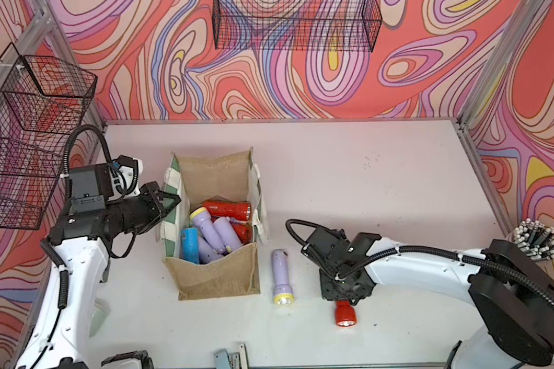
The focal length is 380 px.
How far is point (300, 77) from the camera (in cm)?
114.6
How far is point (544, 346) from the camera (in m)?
0.442
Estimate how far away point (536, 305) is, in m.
0.470
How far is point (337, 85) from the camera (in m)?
1.168
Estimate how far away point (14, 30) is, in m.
0.857
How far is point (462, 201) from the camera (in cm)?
104.4
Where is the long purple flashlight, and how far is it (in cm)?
(221, 230), 88.6 cm
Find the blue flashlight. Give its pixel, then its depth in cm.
(189, 242), 85.6 cm
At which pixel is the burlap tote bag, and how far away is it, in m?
(212, 238), 0.897 m
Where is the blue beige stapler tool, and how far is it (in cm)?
(234, 367), 76.2 cm
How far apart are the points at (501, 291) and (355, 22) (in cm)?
76.5
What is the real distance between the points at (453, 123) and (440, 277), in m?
0.864
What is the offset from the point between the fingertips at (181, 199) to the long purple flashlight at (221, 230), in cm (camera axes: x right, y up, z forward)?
7.3, -8.0, 9.2
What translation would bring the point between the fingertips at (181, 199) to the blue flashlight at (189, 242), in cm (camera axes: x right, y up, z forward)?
0.6, -10.1, 6.1
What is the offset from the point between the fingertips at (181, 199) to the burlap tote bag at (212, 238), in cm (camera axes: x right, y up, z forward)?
5.1, -10.1, 10.2
